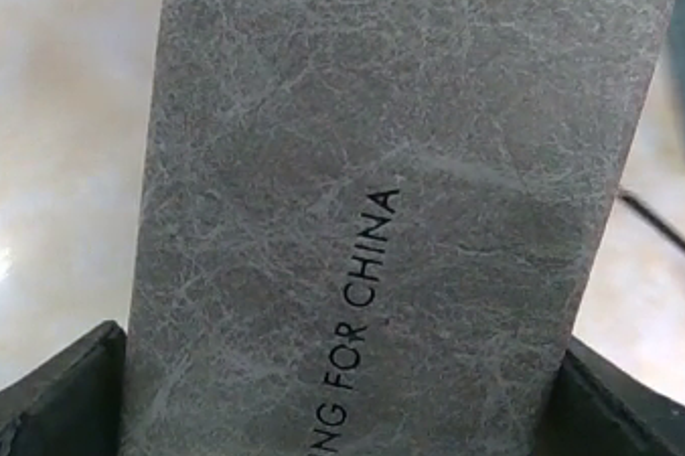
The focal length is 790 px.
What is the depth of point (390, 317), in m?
0.112
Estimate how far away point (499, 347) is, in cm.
11.2
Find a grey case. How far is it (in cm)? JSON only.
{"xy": [416, 13], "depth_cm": 9.9}
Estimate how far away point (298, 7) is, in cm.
10.0
